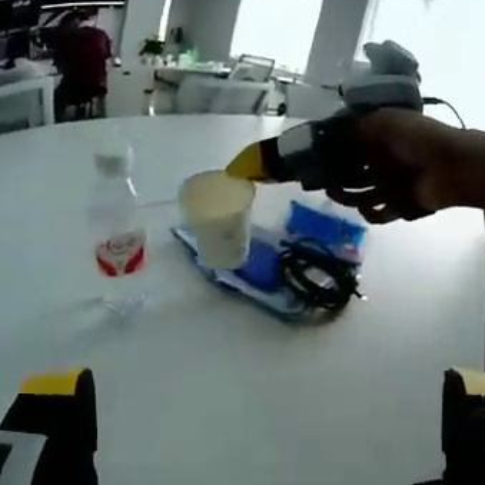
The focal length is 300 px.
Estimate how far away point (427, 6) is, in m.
1.807
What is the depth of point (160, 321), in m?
0.322
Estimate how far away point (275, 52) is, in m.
3.353
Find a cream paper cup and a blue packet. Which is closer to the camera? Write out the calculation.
Cream paper cup: pixel (219, 218), depth ≈ 27.0 cm
Blue packet: pixel (326, 225), depth ≈ 48.4 cm
Comparison: 27.0 < 48.4
Closer: cream paper cup
